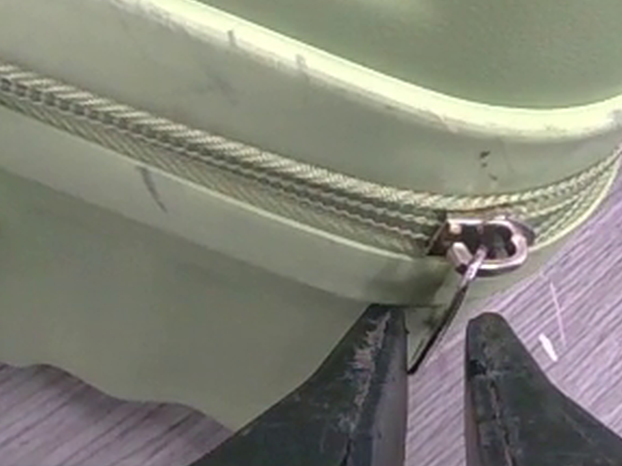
The distance between the lens and the spot at column 376, row 81 is 10.5 cm.
Of the spot at column 525, row 118 and the spot at column 293, row 363, the camera is farther from the spot at column 293, row 363.
The estimated depth of the spot at column 620, row 70 from the camera is 10.4 cm.
The range from the camera to the spot at column 490, row 176 is 11.3 cm.
From the camera's viewpoint, the closer of the spot at column 519, row 61 and the spot at column 339, row 324 is the spot at column 519, row 61.
The 3D distance between the spot at column 293, row 363 and the spot at column 525, row 118 comes to 8.0 cm.
